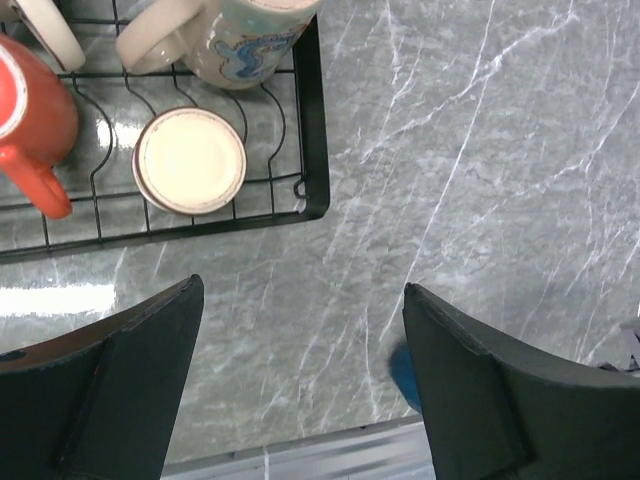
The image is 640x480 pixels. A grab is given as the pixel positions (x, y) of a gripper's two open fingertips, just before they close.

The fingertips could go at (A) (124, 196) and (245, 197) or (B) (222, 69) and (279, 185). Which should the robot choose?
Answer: A

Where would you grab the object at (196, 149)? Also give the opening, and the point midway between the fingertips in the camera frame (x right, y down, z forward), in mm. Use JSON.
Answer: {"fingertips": [[152, 102], [221, 218]], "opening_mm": 88, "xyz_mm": [-88, -54, 266]}

